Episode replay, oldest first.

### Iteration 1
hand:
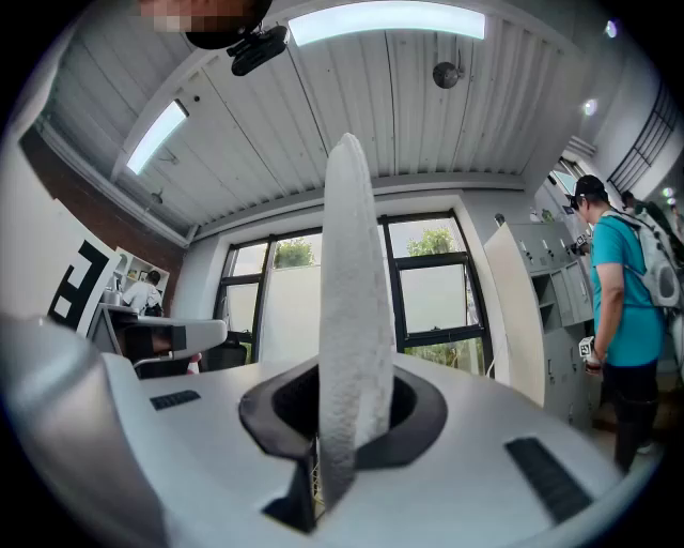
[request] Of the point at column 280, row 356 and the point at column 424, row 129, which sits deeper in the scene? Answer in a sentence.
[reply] I think the point at column 280, row 356.
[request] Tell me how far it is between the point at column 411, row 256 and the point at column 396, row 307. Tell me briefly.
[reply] About 0.67 metres, straight-line.

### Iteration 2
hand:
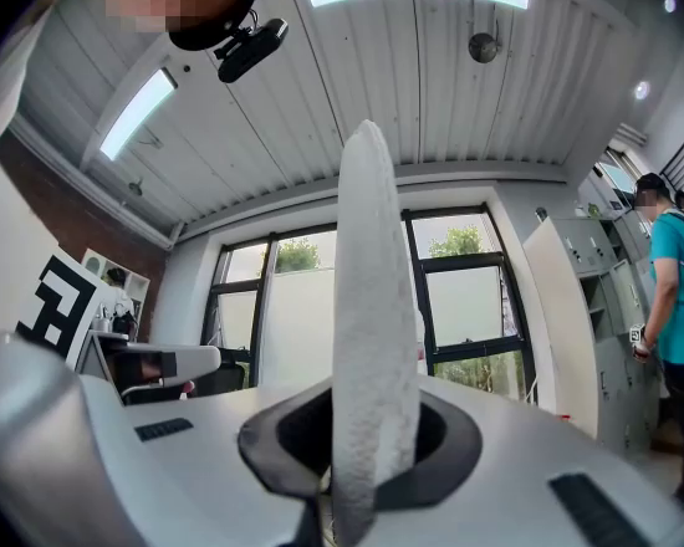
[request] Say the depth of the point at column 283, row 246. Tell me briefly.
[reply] Depth: 2.34 metres.
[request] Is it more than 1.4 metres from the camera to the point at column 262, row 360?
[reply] Yep
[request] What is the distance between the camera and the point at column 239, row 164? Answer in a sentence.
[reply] The camera is 1.74 metres from the point at column 239, row 164.
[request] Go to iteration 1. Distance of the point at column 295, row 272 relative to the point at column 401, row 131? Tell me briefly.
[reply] 2.00 metres or so.
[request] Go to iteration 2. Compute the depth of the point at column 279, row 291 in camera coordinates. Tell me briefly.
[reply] Somewhere near 2.08 metres.
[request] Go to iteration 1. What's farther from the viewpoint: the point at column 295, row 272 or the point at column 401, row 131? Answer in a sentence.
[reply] The farther one is the point at column 295, row 272.
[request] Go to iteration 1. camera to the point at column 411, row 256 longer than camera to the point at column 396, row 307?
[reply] Yep
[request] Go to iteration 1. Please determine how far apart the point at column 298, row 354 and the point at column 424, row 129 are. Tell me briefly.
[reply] Roughly 2.73 metres.
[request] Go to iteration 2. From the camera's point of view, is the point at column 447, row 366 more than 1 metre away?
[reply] Yep
